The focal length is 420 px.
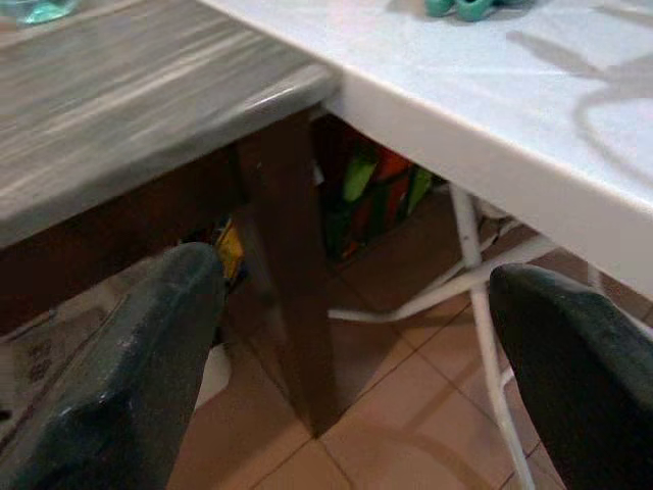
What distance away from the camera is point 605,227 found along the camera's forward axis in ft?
0.601

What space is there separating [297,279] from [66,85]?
9.83 inches

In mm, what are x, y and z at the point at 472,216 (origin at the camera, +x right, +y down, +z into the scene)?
(198, -34, 574)

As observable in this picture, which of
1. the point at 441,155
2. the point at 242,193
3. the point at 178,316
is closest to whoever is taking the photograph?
the point at 178,316

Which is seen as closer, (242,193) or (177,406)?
(177,406)

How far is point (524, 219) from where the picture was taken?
0.711ft

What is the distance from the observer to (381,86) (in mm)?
257

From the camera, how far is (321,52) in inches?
11.52

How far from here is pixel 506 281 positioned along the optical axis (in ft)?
0.304

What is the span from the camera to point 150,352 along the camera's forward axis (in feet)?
0.203

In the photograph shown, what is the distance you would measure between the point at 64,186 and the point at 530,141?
0.230m

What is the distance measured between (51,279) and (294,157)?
171 mm

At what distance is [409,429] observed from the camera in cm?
79.4

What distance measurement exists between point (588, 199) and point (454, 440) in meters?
0.722

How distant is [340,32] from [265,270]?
0.699 feet

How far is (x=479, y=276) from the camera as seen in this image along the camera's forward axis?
0.580m

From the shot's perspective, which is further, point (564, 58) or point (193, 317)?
point (564, 58)

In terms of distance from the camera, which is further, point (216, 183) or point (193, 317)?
point (216, 183)

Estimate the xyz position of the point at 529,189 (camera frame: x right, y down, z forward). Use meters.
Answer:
(0.099, -0.026, 0.206)

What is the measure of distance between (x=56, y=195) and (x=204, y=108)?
0.304ft

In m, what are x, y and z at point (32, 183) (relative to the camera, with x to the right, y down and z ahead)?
(-0.148, -0.029, 0.205)

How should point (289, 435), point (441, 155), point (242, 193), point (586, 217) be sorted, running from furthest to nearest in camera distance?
point (289, 435), point (242, 193), point (441, 155), point (586, 217)

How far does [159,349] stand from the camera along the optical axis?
2.52 inches
